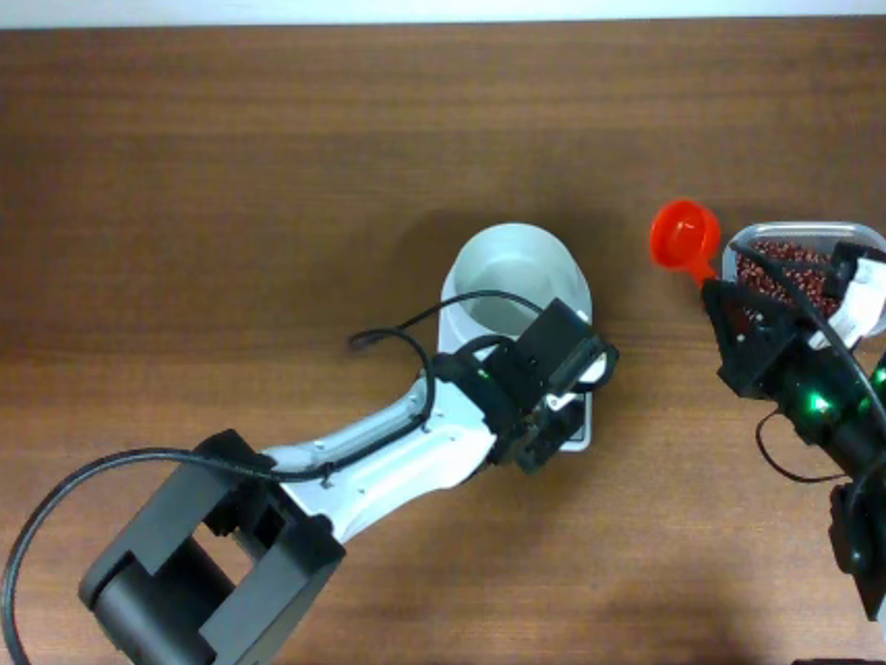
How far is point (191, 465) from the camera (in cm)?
47.1
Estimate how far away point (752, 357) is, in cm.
69.7
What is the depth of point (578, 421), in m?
0.80
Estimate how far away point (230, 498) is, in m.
0.50
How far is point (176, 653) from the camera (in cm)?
46.0
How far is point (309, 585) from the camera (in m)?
0.45
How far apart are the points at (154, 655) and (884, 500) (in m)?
0.46
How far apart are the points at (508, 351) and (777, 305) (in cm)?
19.9
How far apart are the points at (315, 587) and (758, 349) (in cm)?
38.9
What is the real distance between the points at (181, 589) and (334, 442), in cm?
11.1
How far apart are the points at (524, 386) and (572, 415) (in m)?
0.13
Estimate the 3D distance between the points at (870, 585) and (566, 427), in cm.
28.2
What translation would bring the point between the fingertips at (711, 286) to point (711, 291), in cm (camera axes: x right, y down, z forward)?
-0.1, 0.3, -0.5
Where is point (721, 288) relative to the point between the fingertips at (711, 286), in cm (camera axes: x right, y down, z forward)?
0.5, 0.2, -1.2
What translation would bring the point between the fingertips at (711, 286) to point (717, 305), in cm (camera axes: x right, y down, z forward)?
0.1, 1.5, -1.3
